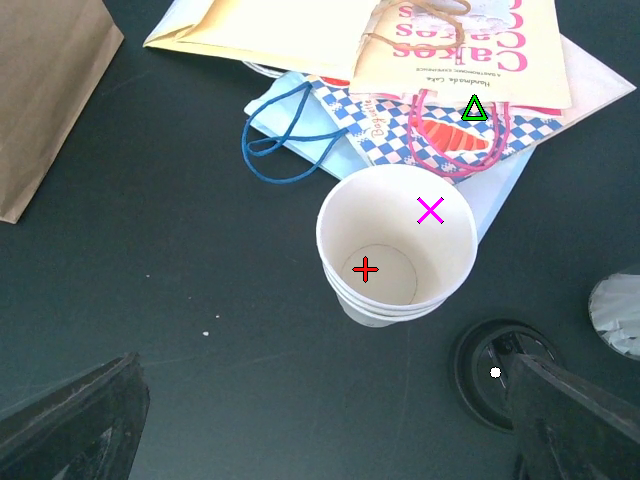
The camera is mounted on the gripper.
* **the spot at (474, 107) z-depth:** 37.9 cm.
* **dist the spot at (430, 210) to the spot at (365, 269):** 9.2 cm.
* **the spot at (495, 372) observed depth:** 29.5 cm.
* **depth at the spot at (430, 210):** 24.8 cm.
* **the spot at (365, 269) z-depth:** 32.2 cm.
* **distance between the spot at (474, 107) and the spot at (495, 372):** 24.6 cm.
